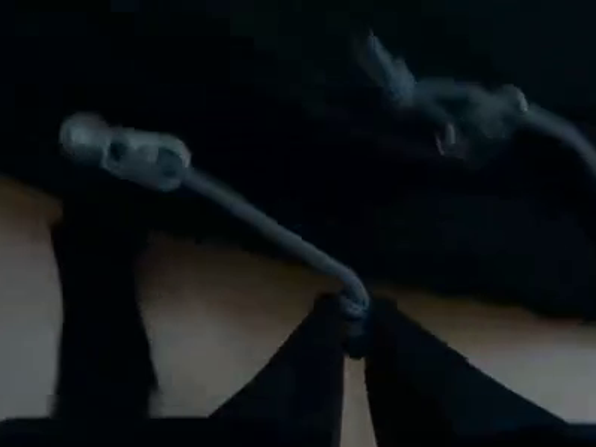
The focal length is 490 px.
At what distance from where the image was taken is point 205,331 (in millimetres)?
157

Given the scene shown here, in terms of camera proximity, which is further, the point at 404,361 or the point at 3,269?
the point at 3,269

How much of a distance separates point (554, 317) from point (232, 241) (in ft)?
0.415

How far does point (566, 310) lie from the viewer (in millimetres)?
179

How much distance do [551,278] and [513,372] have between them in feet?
0.122

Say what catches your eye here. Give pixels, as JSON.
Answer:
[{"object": "zipper pull cord", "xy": [272, 230]}]

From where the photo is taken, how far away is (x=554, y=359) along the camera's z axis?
18.2cm

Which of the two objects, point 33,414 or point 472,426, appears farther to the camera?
point 33,414

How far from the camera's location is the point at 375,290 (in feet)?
0.560

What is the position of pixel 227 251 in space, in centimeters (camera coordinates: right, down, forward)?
(-2.4, 1.0, 16.4)

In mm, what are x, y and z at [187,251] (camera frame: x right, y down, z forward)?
(-37, 9, 162)

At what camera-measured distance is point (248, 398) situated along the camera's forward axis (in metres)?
0.063

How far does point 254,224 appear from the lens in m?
0.158

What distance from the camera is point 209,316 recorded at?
6.23 inches

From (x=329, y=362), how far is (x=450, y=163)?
0.361ft

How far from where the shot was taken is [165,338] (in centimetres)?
15.3

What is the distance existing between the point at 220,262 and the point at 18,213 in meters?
0.065

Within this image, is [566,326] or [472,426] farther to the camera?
[566,326]
